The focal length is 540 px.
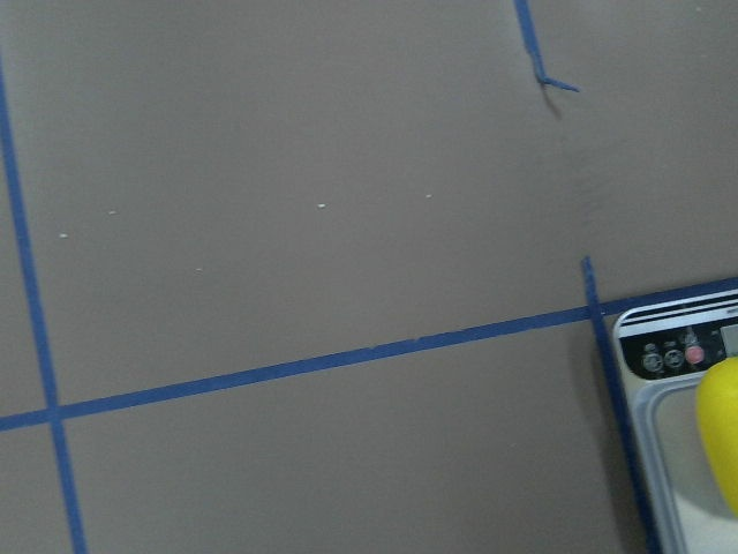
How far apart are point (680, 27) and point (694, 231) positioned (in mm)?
154

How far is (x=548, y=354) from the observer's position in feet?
1.28

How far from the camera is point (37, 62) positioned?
16.40 inches

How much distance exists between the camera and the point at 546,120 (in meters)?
0.40

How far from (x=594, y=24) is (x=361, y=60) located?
17.7 centimetres

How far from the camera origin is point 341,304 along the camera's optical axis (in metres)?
0.40

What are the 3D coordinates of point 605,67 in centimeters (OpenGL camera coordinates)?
(17.7, 15.8, -40.0)

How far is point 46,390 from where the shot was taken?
0.41 meters

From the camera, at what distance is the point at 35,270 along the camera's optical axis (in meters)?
0.41

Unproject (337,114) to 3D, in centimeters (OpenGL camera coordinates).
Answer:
(-2.4, 12.5, -40.6)

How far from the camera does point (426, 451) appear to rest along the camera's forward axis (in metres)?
0.39

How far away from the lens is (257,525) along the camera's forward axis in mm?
394

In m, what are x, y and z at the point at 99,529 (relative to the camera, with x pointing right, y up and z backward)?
(-0.201, -0.187, -0.398)

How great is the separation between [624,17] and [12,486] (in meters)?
0.58

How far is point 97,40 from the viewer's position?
1.364 ft

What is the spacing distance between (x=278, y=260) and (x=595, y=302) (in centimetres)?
23.6

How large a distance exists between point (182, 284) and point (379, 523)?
0.753 ft

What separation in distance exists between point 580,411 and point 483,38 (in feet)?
0.94
